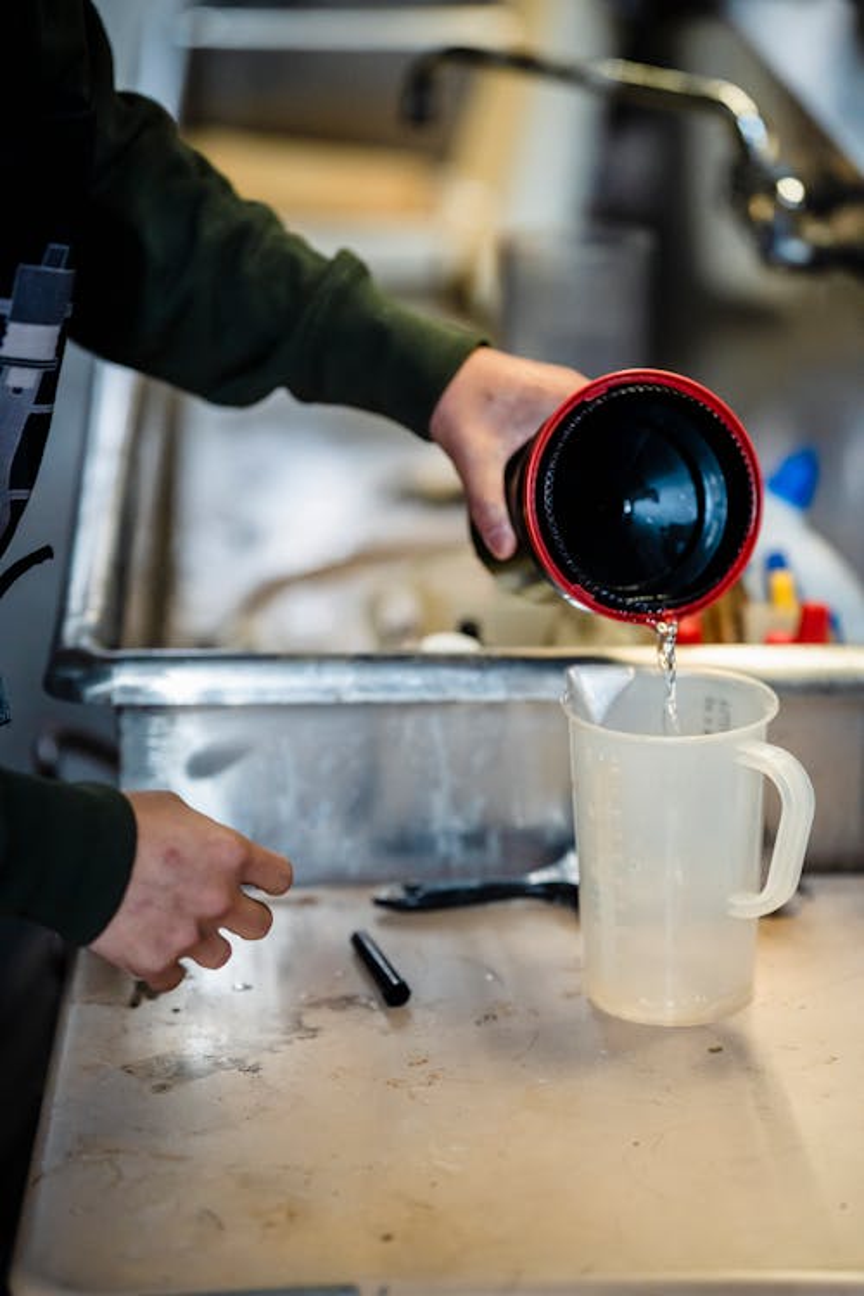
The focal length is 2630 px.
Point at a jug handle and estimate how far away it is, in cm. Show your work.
Location: (787, 828)
Edges: (771, 911), (785, 752)
Size in pixels = sqrt((785 - 771)**2 + (911 - 752)**2) = 160 px
Actual size ~ 7.7 cm
Depth = focal length * actual size / size in pixels = 2630 * 7.7 / 160 = 126.6 cm
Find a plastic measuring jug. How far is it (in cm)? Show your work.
Location: (678, 835)
Edges: (678, 676), (678, 1022)
Size in pixels = 1022 - 676 = 346 px
Actual size ~ 17.3 cm
Depth = focal length * actual size / size in pixels = 2630 * 17.3 / 346 = 131.5 cm
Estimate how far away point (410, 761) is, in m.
1.483
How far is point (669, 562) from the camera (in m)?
1.384
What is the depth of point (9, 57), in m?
1.313
